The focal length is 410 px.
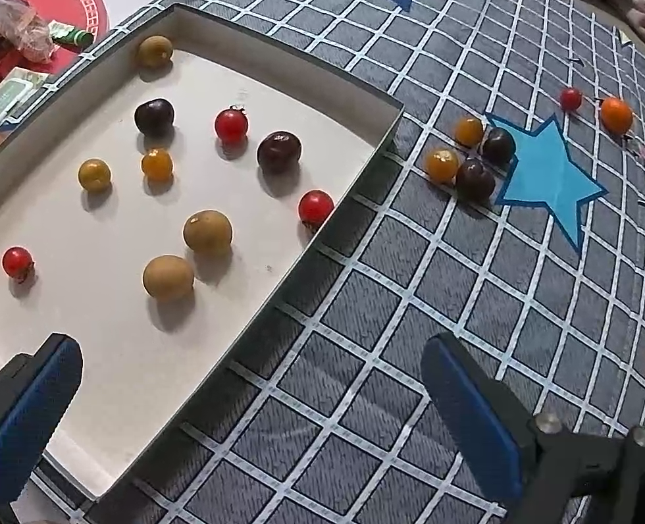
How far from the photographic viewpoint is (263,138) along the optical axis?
24.1 centimetres

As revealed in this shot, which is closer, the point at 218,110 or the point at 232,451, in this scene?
the point at 232,451

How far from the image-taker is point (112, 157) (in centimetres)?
24.4

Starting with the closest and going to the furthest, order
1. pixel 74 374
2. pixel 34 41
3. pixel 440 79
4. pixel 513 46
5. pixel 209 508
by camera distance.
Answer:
pixel 74 374 → pixel 209 508 → pixel 440 79 → pixel 513 46 → pixel 34 41

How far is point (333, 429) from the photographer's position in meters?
0.21

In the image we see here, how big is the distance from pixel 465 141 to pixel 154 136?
22.6 centimetres

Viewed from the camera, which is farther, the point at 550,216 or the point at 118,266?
the point at 550,216

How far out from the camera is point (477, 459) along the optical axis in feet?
0.27

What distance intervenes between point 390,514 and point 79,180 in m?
0.27

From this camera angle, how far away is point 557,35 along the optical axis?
15.04 inches

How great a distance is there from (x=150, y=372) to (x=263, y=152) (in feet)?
0.48

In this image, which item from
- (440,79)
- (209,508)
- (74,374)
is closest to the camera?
(74,374)

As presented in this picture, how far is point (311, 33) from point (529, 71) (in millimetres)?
224

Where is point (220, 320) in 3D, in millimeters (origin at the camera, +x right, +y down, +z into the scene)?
(-55, 33, 217)

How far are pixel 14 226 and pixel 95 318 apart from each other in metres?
0.10

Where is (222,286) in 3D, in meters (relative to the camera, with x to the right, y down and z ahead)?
(-0.056, 0.014, 0.224)

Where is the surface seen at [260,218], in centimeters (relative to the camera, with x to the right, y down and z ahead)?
(-3.7, -2.6, 24.3)

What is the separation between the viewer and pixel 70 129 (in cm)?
24.8

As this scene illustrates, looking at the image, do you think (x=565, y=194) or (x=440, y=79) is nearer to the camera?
(x=565, y=194)

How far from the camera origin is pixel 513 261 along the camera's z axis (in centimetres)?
25.8

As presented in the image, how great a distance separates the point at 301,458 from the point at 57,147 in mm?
266

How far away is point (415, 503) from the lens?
7.75 inches

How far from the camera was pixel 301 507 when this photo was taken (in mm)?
190
